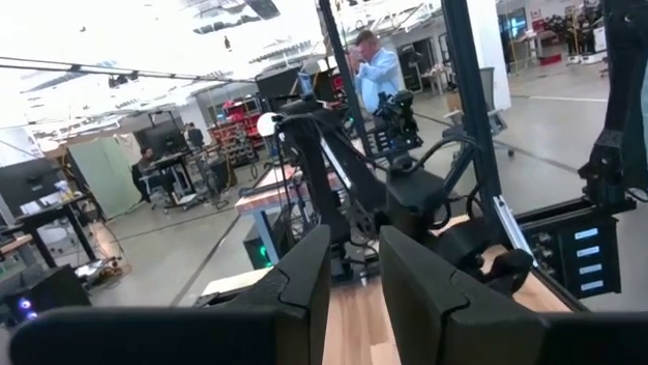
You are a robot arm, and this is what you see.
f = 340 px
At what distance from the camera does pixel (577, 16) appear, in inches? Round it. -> That's 202 in.
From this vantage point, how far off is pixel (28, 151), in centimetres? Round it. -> Close to 462 cm.
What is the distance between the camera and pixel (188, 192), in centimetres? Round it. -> 573 cm.
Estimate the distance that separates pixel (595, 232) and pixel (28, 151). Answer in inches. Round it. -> I'd say 240 in.
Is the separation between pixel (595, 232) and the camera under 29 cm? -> no
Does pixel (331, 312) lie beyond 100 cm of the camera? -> no
